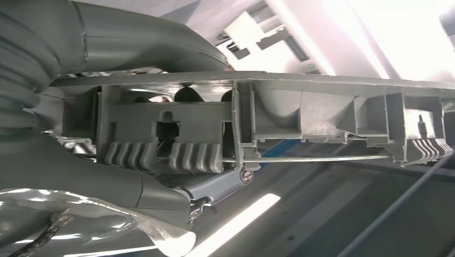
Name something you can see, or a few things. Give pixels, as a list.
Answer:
- cover [301, 124]

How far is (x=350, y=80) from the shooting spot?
9.1 cm
